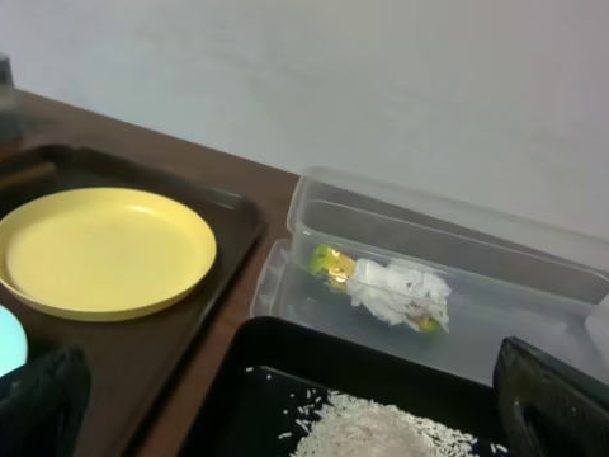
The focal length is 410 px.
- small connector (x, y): no small connector in this image
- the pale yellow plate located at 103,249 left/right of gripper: left
